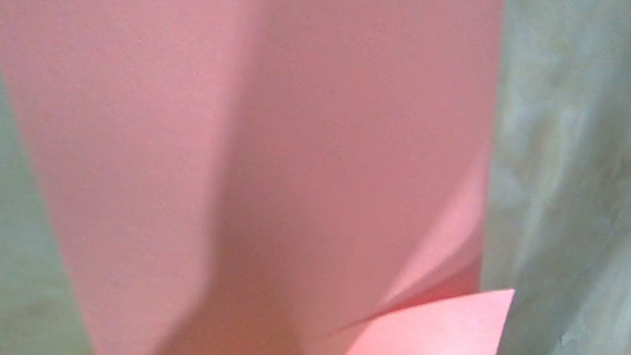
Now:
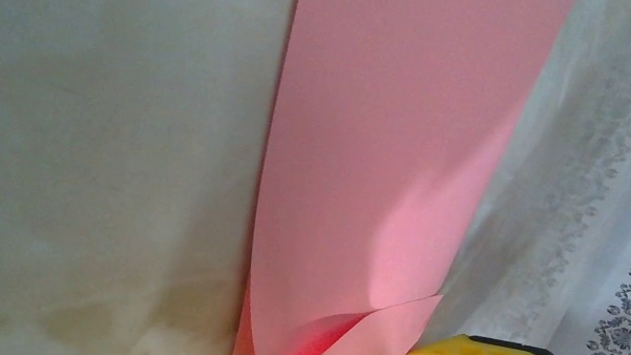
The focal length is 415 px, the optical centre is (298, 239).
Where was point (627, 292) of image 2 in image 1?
out of view
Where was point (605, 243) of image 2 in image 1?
out of view
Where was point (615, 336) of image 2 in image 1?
out of view
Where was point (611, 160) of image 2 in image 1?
out of view
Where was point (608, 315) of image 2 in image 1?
out of view
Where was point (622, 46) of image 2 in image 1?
out of view
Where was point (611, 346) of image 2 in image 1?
out of view
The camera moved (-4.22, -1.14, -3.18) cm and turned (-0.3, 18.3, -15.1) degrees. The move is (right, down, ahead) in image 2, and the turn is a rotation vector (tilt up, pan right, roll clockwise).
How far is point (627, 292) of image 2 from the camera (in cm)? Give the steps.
In image 1: out of view, so can't triangulate
Depth ≈ 57.0 cm
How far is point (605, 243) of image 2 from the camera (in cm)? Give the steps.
In image 1: out of view, so can't triangulate
Depth ≈ 53.6 cm
